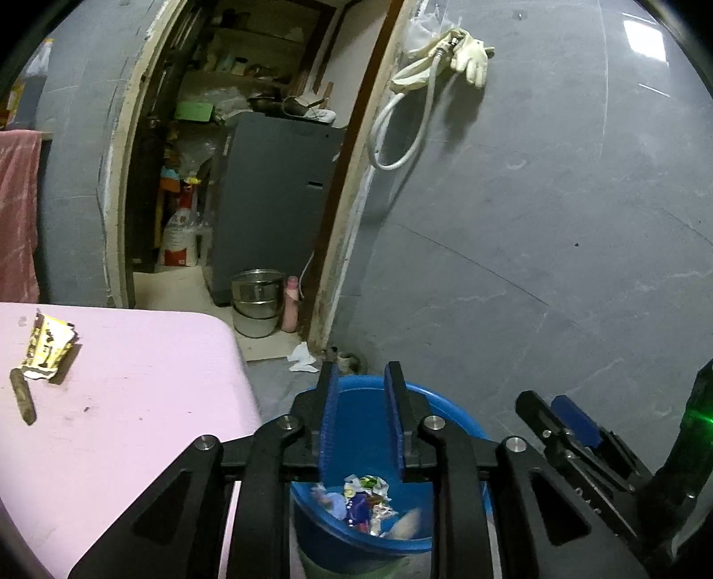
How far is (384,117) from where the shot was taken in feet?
1.91

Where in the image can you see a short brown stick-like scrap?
(23,399)

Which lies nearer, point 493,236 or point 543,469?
point 543,469

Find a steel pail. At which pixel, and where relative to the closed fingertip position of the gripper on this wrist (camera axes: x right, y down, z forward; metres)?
(258, 295), offset (-0.366, -0.051, 0.832)

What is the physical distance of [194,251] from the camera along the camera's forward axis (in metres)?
1.41

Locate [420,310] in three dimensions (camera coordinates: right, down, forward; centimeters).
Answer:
(17.9, 2.9, 77.8)

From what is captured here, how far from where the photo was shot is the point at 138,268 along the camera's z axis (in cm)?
116.6

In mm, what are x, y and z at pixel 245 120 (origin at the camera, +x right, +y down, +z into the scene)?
(-423, -679, 803)

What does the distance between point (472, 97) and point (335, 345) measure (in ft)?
3.30

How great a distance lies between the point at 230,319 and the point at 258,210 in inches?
18.62

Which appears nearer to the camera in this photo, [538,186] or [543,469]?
[543,469]

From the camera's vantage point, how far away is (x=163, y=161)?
1.05 metres

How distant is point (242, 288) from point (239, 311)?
9.3cm

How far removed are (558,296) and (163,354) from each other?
648mm

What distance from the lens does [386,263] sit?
894 millimetres

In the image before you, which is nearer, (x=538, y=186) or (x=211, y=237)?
(x=538, y=186)

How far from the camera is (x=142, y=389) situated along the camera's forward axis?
0.17m

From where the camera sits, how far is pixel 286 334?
1.12 meters

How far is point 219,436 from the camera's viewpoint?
16.2cm

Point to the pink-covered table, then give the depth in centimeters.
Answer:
(134, 379), 17.1 centimeters
